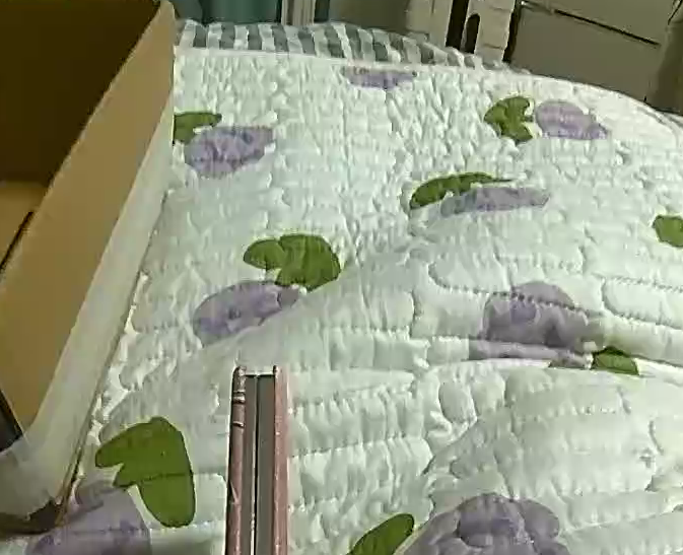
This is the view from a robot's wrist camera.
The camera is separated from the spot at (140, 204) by 0.230m.
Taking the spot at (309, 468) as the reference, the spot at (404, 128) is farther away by 0.163m.
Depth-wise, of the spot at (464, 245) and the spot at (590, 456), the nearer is the spot at (590, 456).
